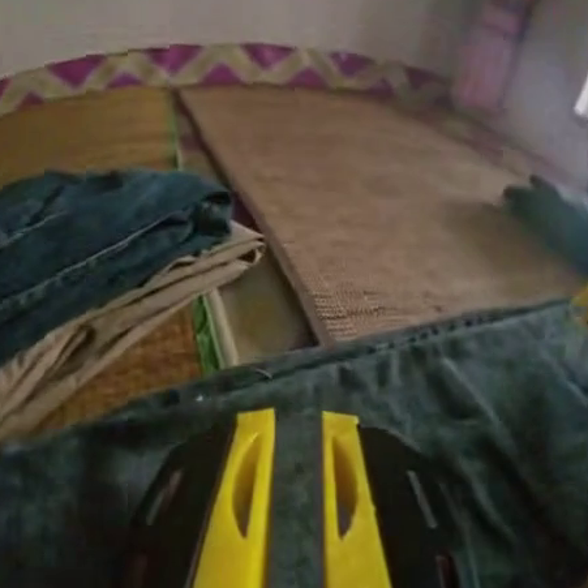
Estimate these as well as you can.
dark gray jeans position in the image = (505,425)
less depth (pixel (231,346) vs pixel (43,198)) = pixel (231,346)
line length pixel (383,88) to pixel (343,352) (centimetres) = 188.9
